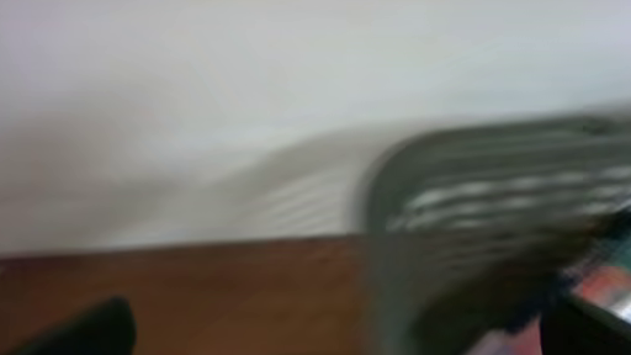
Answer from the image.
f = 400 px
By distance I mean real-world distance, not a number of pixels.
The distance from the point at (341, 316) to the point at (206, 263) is 7.7 inches.
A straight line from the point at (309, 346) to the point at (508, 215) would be 10.8 inches long.
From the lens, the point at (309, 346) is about 18.1 inches away.
